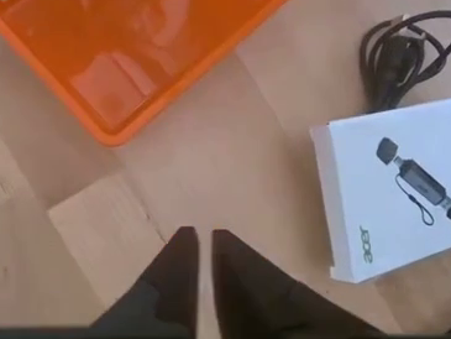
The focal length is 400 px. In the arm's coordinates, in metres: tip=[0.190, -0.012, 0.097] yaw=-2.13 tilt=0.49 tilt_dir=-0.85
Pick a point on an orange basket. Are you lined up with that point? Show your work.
Orange basket: pixel (131, 19)
Going straight down, the gripper lands at: (153, 236)
Gap right in the image ≈ -0.014 m
Gap up in the image ≈ 0.124 m
Image right, in the arm's axes = (cos(yaw), sin(yaw)) = (cos(-2.13), sin(-2.13)) = (-0.531, -0.848)
Image up, in the arm's axes = (-sin(yaw), cos(yaw)) = (0.848, -0.531)
Move = gap right × image right + gap up × image up = -0.014 × (-0.531, -0.848) + 0.124 × (0.848, -0.531) = (0.113, -0.054) m
Goal = tip + move = (0.190, -0.012) + (0.113, -0.054) = (0.303, -0.066) m
Distance to move = √(0.113² + (-0.054)²) = 0.125 m
Lined up (within 0.02 m)? 0.125 ≥ 0.02, so no
